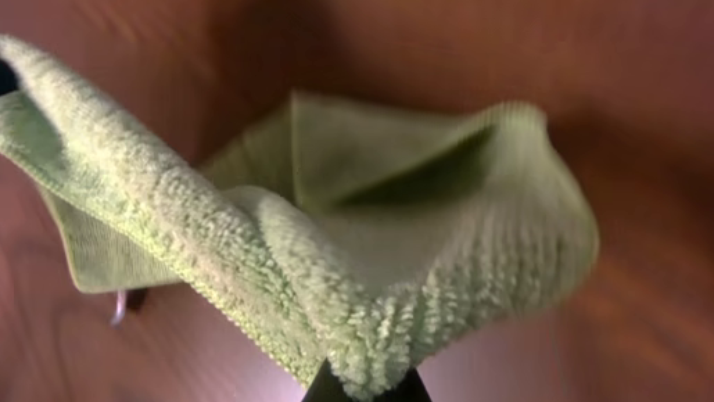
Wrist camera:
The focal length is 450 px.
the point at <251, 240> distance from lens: 0.113 m
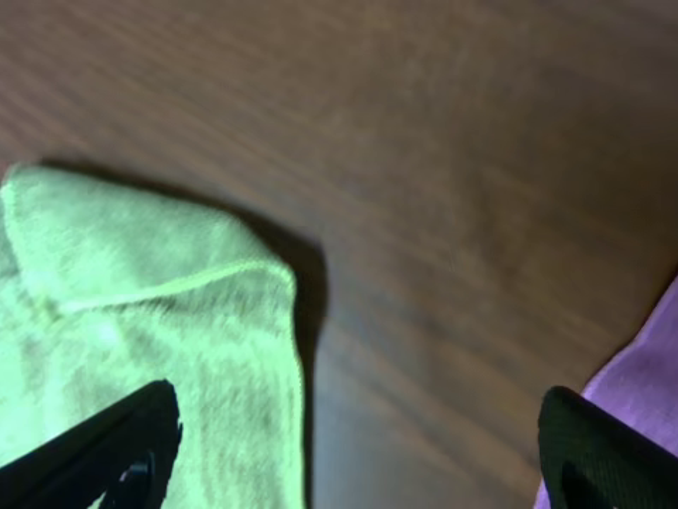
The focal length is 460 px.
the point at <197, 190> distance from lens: 0.219 m
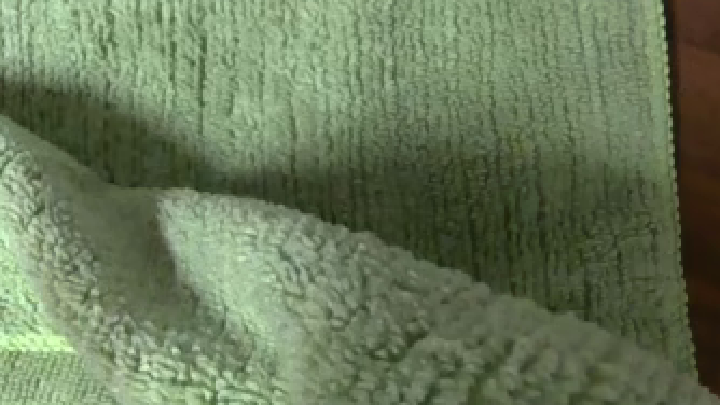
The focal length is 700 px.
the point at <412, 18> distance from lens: 0.153 m
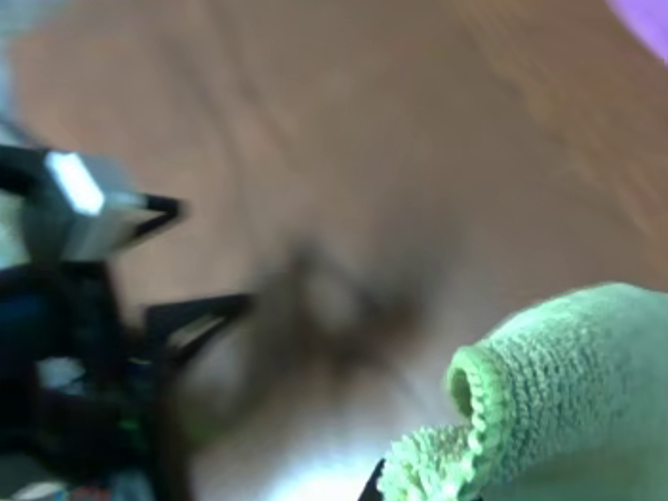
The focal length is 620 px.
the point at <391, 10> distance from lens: 0.577 m
